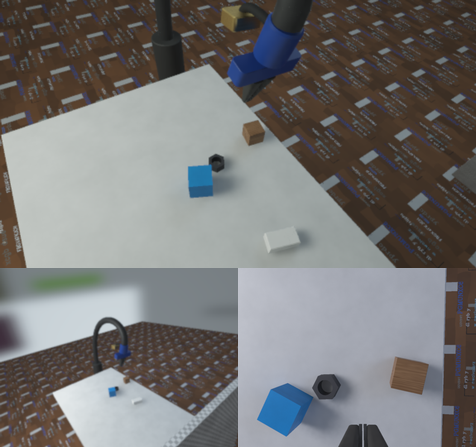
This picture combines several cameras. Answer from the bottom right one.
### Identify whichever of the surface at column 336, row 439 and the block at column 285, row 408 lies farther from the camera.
The more distant is the surface at column 336, row 439.

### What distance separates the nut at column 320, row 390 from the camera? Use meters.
Looks like 0.27 m.

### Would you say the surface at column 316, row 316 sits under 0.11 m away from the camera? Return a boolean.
False

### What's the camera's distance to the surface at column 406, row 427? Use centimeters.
It's about 27 cm away.

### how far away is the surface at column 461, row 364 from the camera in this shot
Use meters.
I'd estimate 1.07 m.

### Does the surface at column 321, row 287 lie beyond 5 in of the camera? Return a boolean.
True

